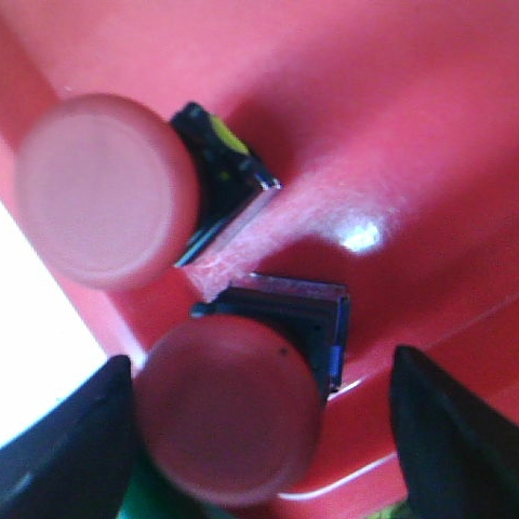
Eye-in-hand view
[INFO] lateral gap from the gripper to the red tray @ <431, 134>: 4.6 centimetres right
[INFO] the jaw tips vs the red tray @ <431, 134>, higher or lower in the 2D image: lower
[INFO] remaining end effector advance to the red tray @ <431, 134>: 5.9 centimetres
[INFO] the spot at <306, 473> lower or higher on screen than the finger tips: lower
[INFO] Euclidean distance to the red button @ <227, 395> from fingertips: 2.1 centimetres
